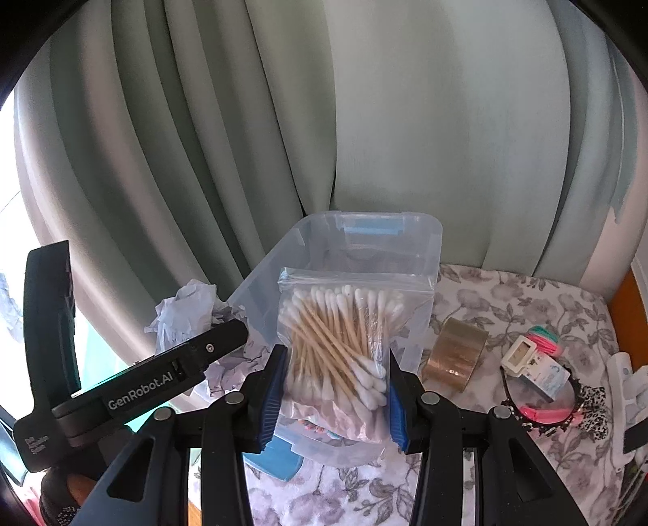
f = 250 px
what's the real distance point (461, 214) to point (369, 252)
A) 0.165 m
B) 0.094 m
A)
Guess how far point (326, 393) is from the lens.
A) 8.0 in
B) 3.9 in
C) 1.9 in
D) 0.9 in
B)
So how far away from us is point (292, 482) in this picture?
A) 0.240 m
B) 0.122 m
A)
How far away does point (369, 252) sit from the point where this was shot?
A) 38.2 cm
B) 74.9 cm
A)
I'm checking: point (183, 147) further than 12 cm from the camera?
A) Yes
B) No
A)
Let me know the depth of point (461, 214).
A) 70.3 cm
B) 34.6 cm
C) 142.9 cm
B)
